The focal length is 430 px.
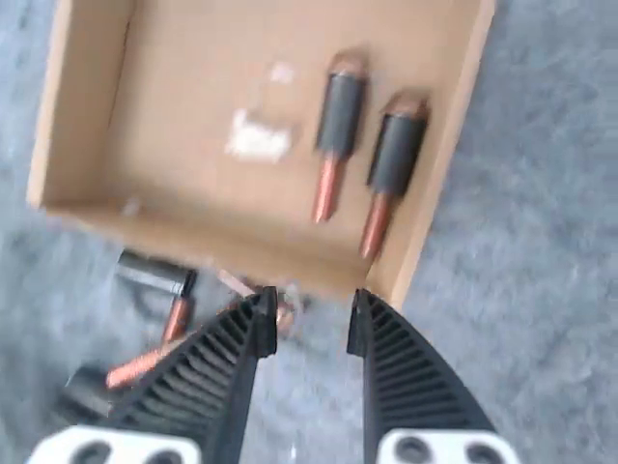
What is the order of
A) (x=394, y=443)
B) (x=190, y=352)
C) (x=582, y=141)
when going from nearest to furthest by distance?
(x=394, y=443)
(x=190, y=352)
(x=582, y=141)

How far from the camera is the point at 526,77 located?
19.5 cm

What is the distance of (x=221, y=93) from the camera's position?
7.84 inches

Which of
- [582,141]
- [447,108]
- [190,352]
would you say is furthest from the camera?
[582,141]

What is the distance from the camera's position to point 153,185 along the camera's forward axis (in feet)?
0.677

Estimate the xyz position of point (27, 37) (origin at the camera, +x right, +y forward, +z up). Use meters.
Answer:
(-0.138, 0.205, 0.093)

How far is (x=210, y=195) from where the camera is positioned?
0.206 meters

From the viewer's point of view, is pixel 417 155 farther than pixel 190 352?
Yes

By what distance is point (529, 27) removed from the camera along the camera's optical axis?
192mm

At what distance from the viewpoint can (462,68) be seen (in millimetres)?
163

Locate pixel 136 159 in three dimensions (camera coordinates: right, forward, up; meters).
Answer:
(-0.085, 0.205, 0.034)

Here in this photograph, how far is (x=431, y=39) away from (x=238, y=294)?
148mm

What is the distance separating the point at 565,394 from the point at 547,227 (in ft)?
0.272

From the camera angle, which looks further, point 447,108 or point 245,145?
point 245,145

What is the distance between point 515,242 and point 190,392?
168 millimetres

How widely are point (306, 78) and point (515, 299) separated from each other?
5.59 inches

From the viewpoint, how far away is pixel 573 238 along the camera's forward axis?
0.202m

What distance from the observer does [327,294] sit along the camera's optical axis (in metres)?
0.182

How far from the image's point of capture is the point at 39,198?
0.559 feet

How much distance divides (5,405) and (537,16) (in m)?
0.322

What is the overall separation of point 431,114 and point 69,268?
18.7 centimetres

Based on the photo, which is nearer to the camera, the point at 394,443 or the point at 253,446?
the point at 394,443

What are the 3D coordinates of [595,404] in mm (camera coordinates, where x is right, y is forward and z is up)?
(135, 212, -84)
